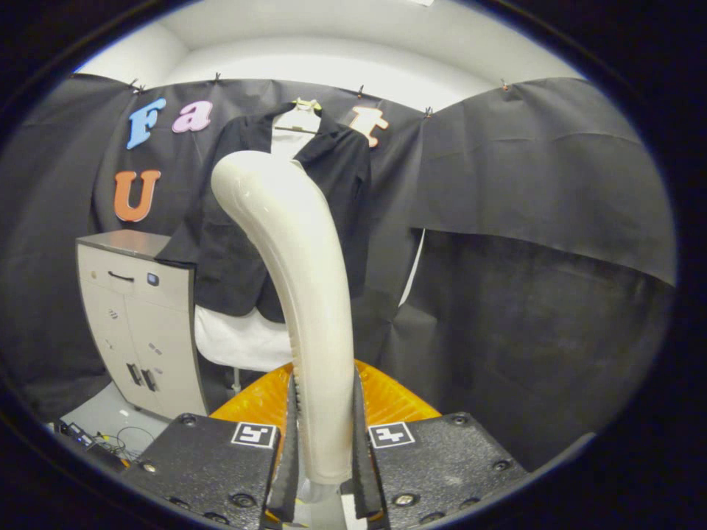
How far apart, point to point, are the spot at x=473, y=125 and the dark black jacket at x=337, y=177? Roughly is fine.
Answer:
I'd say 628 millimeters.
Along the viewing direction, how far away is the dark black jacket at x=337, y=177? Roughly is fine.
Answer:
Close to 576 millimeters.
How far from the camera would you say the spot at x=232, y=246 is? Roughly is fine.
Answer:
That's 514 millimeters.
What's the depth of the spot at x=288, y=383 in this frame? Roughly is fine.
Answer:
Depth: 101 millimeters.
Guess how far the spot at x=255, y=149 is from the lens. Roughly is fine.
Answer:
Around 499 millimeters.
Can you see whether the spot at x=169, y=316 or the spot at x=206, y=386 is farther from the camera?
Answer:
The spot at x=206, y=386, by depth.
